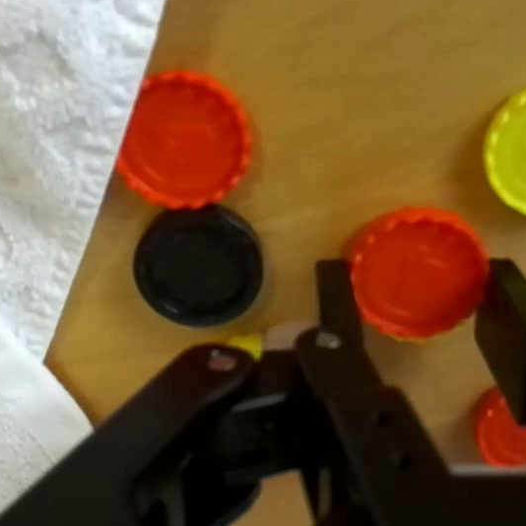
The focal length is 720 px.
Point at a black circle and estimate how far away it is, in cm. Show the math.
Location: (199, 254)
Edge pixels: (134, 275), (261, 260)
Span in the image = √((261 − 134)² + (275 − 260)²) = 128 px
Real span ≈ 3.1 cm
Depth = focal length × real span ÷ span in the image = 720 × 3.1 ÷ 128 = 17.4 cm
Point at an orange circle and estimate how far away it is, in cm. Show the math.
Location: (181, 163)
Edge pixels: (167, 207), (210, 77)
Span in the image = √((210 − 167)² + (207 − 77)²) = 137 px
Real span ≈ 3.2 cm
Depth = focal length × real span ÷ span in the image = 720 × 3.2 ÷ 137 = 16.8 cm
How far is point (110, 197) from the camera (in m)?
0.17
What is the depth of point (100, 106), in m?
0.15
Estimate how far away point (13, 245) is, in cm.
17.4
